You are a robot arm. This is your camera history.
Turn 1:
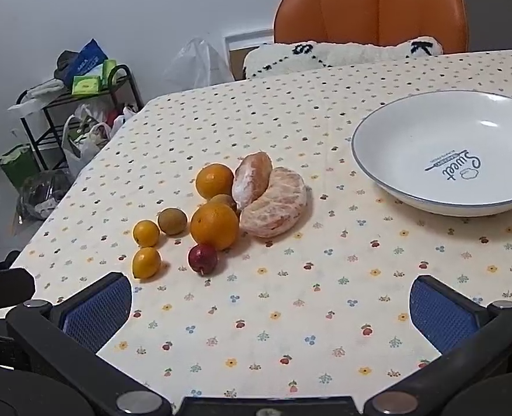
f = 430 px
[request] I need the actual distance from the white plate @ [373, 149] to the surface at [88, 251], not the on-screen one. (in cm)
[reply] Roughly 30.5 centimeters in a straight line.
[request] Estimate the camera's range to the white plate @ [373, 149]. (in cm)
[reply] That's 41.4 centimeters.
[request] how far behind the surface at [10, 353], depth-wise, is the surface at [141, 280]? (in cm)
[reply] About 29.3 centimeters.
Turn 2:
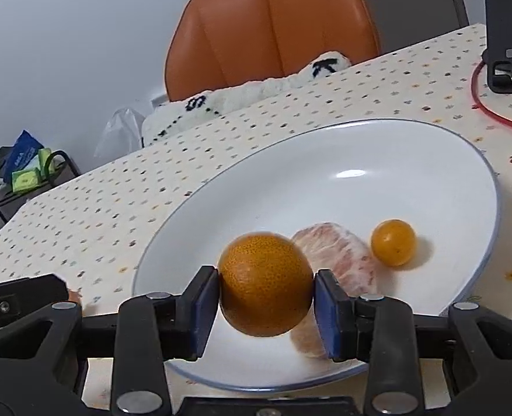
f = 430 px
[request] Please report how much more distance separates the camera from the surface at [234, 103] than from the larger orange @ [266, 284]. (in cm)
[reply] 66.5 centimeters, approximately.
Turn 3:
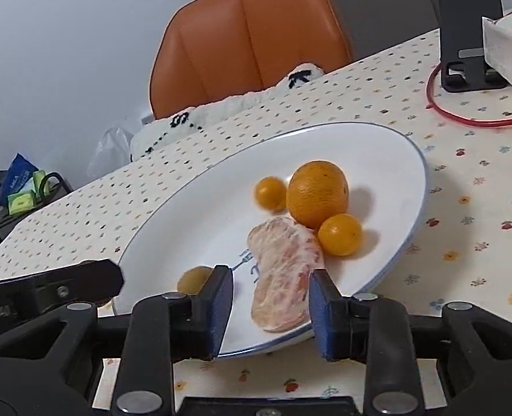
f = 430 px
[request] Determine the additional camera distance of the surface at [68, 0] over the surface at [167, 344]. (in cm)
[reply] Depth difference is 150.3 centimeters.
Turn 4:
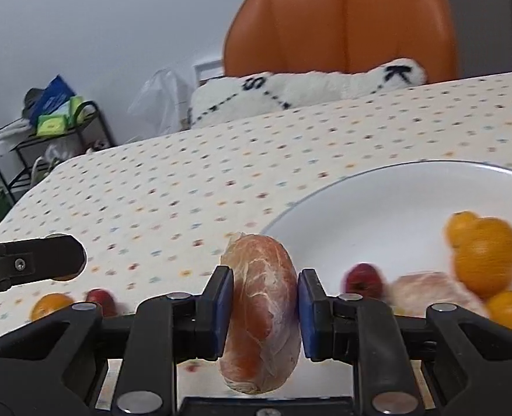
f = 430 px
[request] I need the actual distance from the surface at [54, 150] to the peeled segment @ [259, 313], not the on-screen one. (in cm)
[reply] Straight line: 195.1 centimeters.
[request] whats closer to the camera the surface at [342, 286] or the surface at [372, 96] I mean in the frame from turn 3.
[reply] The surface at [342, 286] is nearer the lens.
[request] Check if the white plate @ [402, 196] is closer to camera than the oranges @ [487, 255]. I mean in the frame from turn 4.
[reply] No
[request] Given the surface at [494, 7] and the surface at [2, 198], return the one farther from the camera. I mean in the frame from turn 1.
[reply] It's the surface at [2, 198].
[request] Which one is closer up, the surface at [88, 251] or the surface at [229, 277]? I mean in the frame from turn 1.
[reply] Pretty sure it's the surface at [229, 277].
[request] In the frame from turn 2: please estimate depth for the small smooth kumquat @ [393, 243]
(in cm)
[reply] That's 20.9 centimeters.
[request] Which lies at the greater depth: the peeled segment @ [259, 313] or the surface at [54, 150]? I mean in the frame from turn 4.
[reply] The surface at [54, 150], I'd say.
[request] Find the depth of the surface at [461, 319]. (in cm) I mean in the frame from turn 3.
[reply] The camera is 8.5 centimeters from the surface at [461, 319].
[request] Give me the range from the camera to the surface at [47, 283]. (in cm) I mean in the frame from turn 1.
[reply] It's about 39.5 centimeters away.
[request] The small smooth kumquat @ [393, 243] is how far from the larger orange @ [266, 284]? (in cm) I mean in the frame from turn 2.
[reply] Straight line: 10.1 centimeters.
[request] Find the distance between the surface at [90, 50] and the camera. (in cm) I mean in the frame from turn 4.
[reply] I'd estimate 178.2 centimeters.
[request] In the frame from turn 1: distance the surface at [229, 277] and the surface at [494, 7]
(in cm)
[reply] Approximately 188.6 centimeters.
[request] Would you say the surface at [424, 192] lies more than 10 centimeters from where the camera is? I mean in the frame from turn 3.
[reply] Yes
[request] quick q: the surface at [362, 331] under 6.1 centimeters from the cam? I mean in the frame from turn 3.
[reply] No
